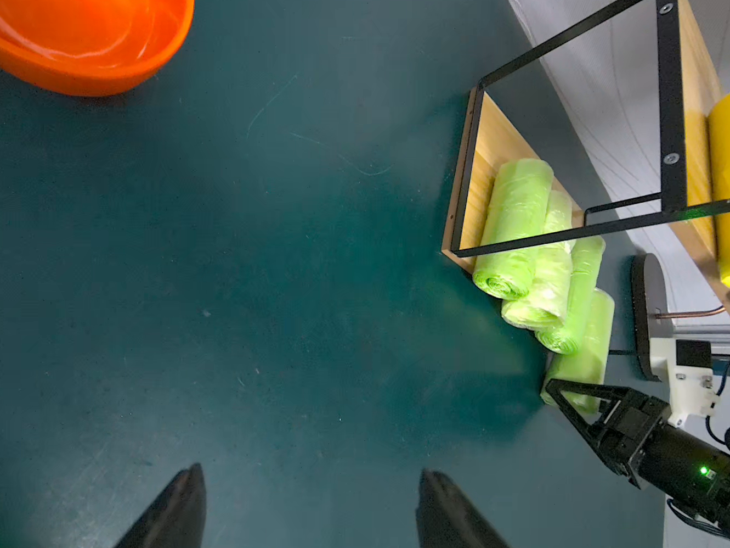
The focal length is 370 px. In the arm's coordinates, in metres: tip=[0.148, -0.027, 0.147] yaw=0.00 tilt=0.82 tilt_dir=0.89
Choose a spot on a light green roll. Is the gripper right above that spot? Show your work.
Light green roll: pixel (503, 273)
Where the gripper would land: (176, 409)
Error right in the picture ~ 0.275 m
Error up in the picture ~ 0.093 m
Picture right, in the arm's axes = (cos(yaw), sin(yaw)) = (cos(0.00), sin(0.00)) = (1.000, 0.000)
Picture up, in the arm's axes = (-sin(yaw), cos(yaw)) = (0.000, 1.000)
Move = error right * picture right + error up * picture up = 0.275 * (1.000, 0.000) + 0.093 * (0.000, 1.000) = (0.275, 0.093) m
New position = tip + move = (0.148, -0.027) + (0.275, 0.093) = (0.423, 0.066) m
Length of the move = sqrt(0.275**2 + 0.093**2) = 0.290 m
Lined up (within 0.02 m)? 0.290 >= 0.02, so no
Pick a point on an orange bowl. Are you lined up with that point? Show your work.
Orange bowl: pixel (79, 28)
Where the gripper would land: (176, 409)
Error right in the picture ~ -0.061 m
Error up in the picture ~ 0.185 m
Picture right, in the arm's axes = (cos(yaw), sin(yaw)) = (cos(0.00), sin(0.00)) = (1.000, 0.000)
Picture up, in the arm's axes = (-sin(yaw), cos(yaw)) = (0.000, 1.000)
Move = error right * picture right + error up * picture up = -0.061 * (1.000, 0.000) + 0.185 * (0.000, 1.000) = (-0.061, 0.185) m
New position = tip + move = (0.148, -0.027) + (-0.061, 0.185) = (0.087, 0.158) m
Length of the move = sqrt((-0.061)**2 + 0.185**2) = 0.195 m
Lined up (within 0.02 m)? 0.195 >= 0.02, so no
